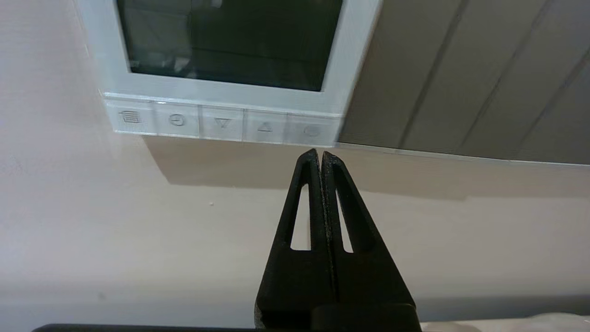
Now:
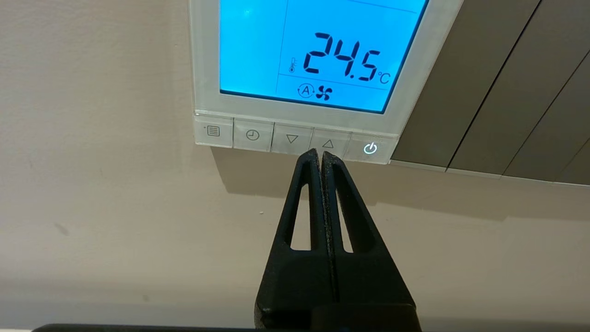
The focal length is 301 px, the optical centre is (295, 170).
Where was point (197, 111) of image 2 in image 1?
[107, 95]
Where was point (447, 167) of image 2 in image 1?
[397, 148]
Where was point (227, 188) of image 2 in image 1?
[168, 179]
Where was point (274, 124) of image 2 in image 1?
[199, 107]
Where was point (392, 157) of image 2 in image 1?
[338, 140]
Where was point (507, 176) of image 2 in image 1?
[462, 156]
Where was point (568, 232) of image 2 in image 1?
[528, 209]
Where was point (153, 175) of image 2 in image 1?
[82, 168]
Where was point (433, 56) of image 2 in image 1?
[368, 25]
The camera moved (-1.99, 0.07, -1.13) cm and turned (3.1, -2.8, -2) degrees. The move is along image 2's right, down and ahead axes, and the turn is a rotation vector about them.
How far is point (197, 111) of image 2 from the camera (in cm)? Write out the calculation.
Match in image 1: (107, 95)
Lens distortion: small
Corrected for the turn = (107, 95) rotated by (-3.1, 2.8, 2) degrees = (131, 108)
Disparity in x = 131 − 197 = -66 px
Pixels from centre = 131 − 295 = -164 px
Depth = (focal length × move right − pixels from centre × move ahead) ÷ disparity = (301 × (-1.99) − (-164) × (-1.13)) ÷ (-66) = (-598.99 − 185.32) ÷ (-66) = -784.31 ÷ (-66) = 11.9 cm
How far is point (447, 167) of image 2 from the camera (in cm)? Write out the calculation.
Match in image 1: (397, 148)
Lens distortion: small
Corrected for the turn = (397, 148) rotated by (-3.1, 2.8, 2) degrees = (414, 168)
Disparity in x = 414 − 447 = -33 px
Pixels from centre = 414 − 295 = 119 px
Depth = (focal length × move right − pixels from centre × move ahead) ÷ disparity = (301 × (-1.99) − 119 × (-1.13)) ÷ (-33) = (-598.99 − (-134.47)) ÷ (-33) = -464.52 ÷ (-33) = 14.1 cm
